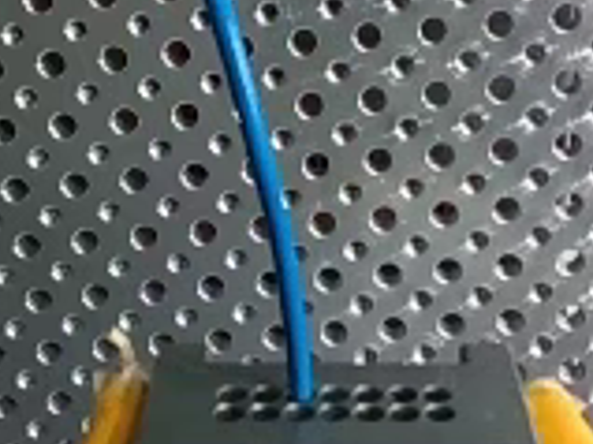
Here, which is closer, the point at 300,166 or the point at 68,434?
the point at 300,166

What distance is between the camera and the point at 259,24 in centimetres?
34.8

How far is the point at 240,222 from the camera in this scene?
371 mm

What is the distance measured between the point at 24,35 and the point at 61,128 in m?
0.032

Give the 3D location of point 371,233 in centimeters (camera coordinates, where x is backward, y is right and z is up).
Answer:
(-37.0, 2.5, -0.4)

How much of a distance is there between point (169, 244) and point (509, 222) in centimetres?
11.3

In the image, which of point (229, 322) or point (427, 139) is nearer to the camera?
point (427, 139)

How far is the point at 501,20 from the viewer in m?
0.346

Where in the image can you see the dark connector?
(337, 430)

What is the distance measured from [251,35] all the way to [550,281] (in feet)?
0.417

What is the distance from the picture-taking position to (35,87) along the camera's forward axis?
360 millimetres

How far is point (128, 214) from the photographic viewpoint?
1.224ft

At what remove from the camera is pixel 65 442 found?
40.6 cm

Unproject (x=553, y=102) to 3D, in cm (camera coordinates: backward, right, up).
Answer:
(-35.1, 8.0, 3.7)

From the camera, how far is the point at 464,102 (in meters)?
0.352

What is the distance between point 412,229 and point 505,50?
65 mm

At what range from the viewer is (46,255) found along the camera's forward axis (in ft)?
1.248

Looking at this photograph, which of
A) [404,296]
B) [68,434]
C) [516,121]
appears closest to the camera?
[516,121]
